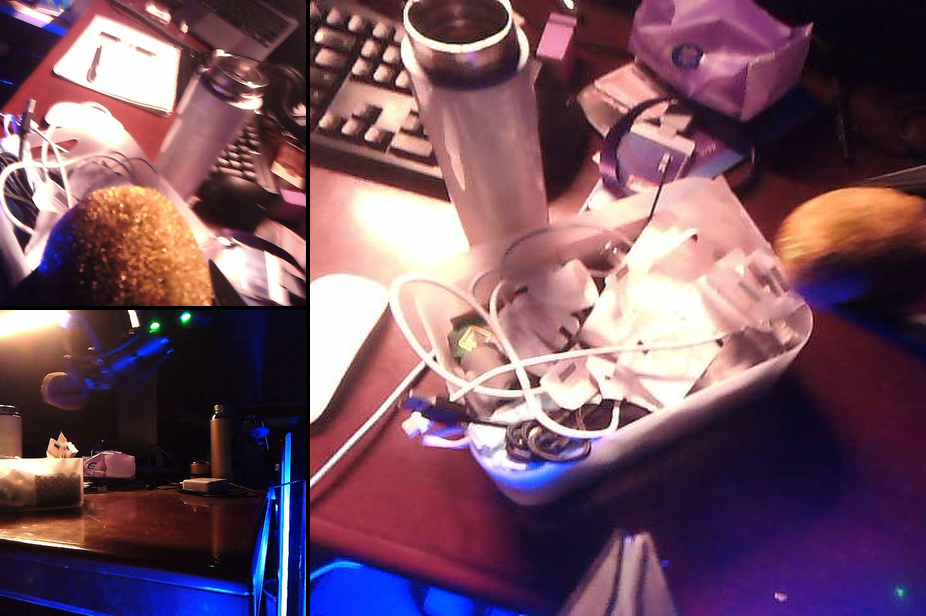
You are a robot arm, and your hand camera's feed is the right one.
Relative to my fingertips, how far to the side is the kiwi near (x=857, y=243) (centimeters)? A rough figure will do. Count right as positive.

+8

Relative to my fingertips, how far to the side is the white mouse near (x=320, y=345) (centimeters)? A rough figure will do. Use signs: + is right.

-24

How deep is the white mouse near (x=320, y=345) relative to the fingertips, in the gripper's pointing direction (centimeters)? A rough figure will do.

27

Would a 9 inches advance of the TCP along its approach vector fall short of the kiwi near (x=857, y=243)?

no

